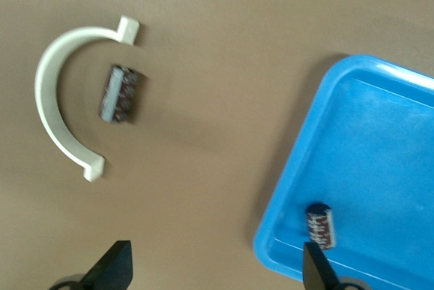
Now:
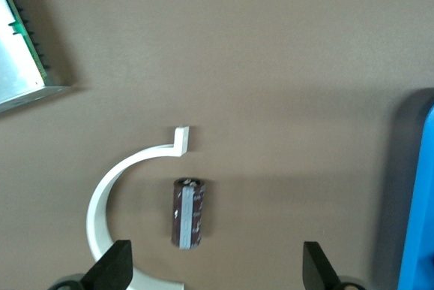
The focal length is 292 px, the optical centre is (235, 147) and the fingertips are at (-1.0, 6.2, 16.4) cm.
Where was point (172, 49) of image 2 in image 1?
out of view
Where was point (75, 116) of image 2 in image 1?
out of view
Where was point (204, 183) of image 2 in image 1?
[137, 74]
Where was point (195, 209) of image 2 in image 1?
[121, 90]
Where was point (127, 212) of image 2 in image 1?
[75, 79]
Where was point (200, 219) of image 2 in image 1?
[127, 102]
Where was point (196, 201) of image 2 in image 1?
[124, 84]
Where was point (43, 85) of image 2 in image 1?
out of view
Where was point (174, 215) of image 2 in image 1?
[105, 90]
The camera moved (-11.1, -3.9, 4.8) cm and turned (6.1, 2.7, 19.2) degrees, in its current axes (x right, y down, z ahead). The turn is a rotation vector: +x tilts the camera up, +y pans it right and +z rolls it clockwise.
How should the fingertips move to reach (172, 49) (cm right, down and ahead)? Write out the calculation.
Match in image 1: out of view, so can't triangulate
Depth by eye: about 26.3 cm
Right of the camera = (x - centre x) * depth / focal length = (172 - 235) * 26.3 / 292 = -5.7 cm
Down from the camera = (y - centre y) * depth / focal length = (49 - 147) * 26.3 / 292 = -8.8 cm
From the fingertips = (right, down, depth) - fingertips = (-5.7, -8.8, 26.3) - (-1.0, 6.2, 16.4) = (-4.7, -15.0, 9.9) cm
Between the fingers? no
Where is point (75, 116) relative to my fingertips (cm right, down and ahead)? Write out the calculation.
Match in image 1: out of view, so can't triangulate
Depth by eye: about 27.6 cm
Right of the camera: about -15.3 cm
Down from the camera: about -3.0 cm
From the fingertips = (right, down, depth) - fingertips = (-15.3, -3.0, 27.6) - (-1.0, 6.2, 16.4) = (-14.3, -9.2, 11.2) cm
Between the fingers? no
